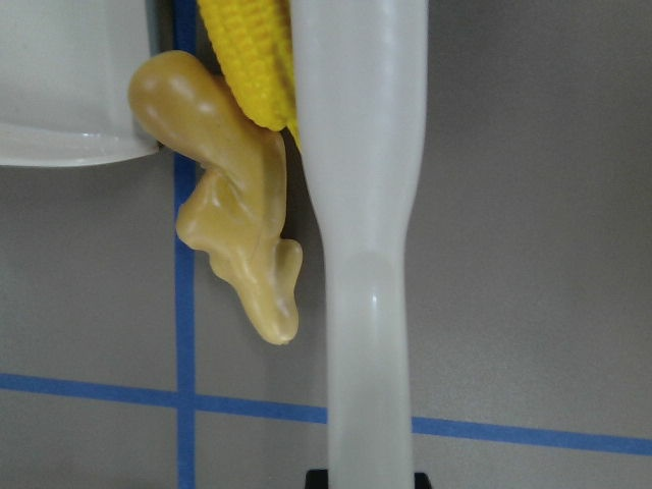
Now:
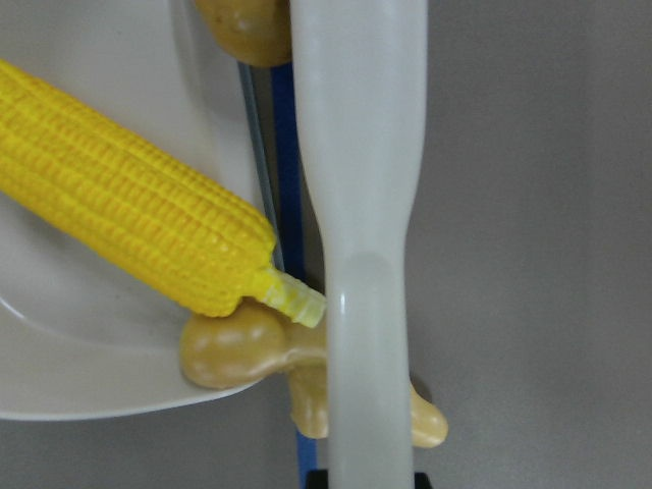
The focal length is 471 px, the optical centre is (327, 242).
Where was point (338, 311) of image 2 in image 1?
moved
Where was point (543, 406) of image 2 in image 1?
[436, 258]
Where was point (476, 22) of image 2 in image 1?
out of view
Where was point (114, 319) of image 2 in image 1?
out of view
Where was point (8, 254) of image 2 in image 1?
out of view
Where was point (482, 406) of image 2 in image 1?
hidden
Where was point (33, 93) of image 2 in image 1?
out of view
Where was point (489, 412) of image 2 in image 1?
hidden
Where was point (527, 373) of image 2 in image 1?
[422, 217]
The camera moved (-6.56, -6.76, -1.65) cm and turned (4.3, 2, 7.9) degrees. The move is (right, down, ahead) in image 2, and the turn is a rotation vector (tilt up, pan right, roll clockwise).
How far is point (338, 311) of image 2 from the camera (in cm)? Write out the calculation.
In image 1: it moved, so can't triangulate
Estimated depth ≈ 12.4 cm
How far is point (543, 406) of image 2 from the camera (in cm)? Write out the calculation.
In image 1: (436, 258)
Lens distortion: small
Corrected for the turn = (436, 258) rotated by (-4.3, -2, -7.9) degrees = (423, 279)
Shift in y = 279 - 406 = -127 px
Pixels from centre = 279 - 242 = 37 px
Depth = (focal length * move down - pixels from centre * move ahead) / shift = (471 * (-6.76) - 37 * (-1.65)) / (-127) = (-3183.96 - (-61.05)) / (-127) = -3122.91 / (-127) = 24.6 cm
